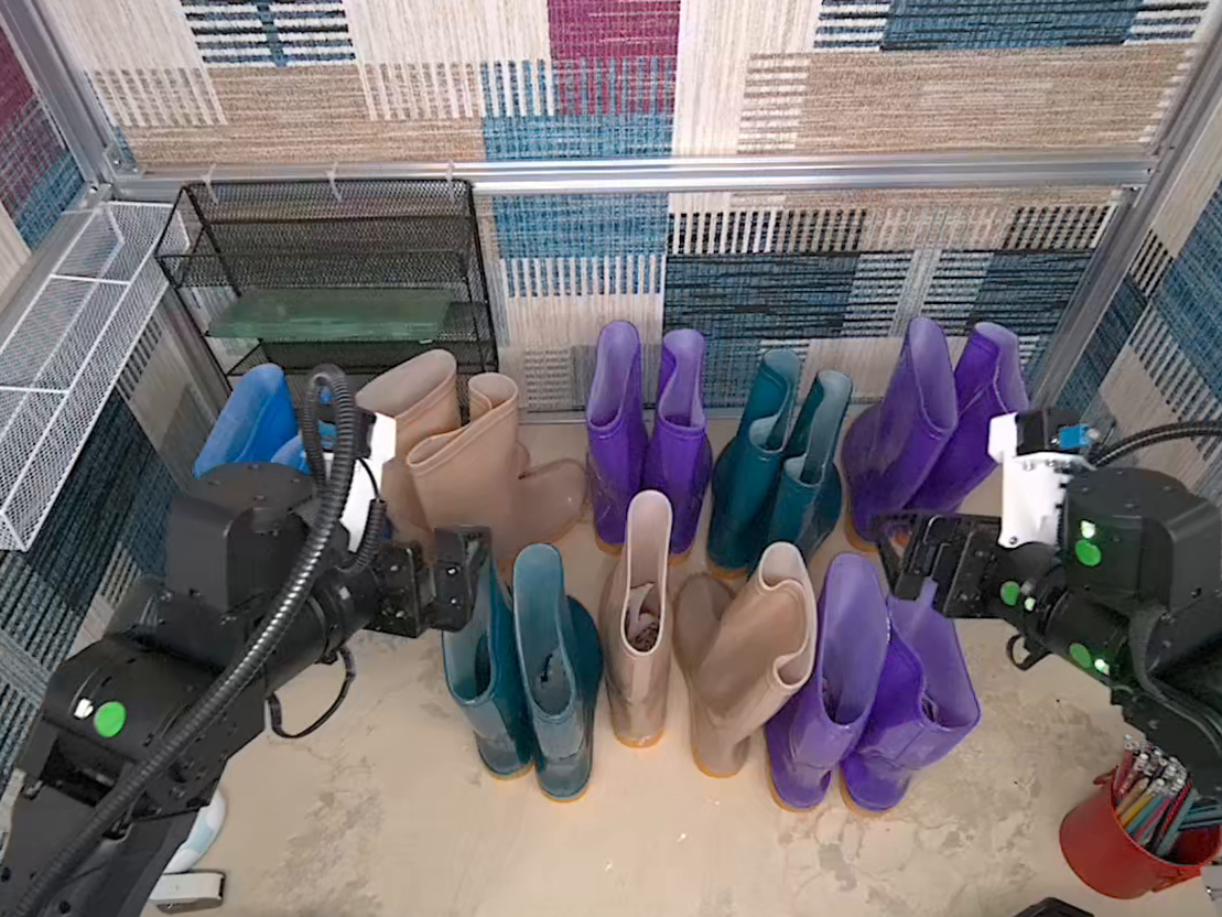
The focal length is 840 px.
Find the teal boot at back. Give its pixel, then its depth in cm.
(748, 460), 85.0 cm
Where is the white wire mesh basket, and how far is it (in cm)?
(6, 453), 73.5 cm
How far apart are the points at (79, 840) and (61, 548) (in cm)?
63.4
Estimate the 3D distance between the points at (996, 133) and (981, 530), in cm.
61.8
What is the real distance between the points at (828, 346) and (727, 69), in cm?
43.7
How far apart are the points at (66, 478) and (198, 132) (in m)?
0.44
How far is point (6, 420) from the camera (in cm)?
75.9
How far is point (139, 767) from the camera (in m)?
0.37
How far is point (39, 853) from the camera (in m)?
0.37
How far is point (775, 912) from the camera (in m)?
0.81
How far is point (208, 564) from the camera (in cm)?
39.9
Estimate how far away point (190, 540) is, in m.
0.40
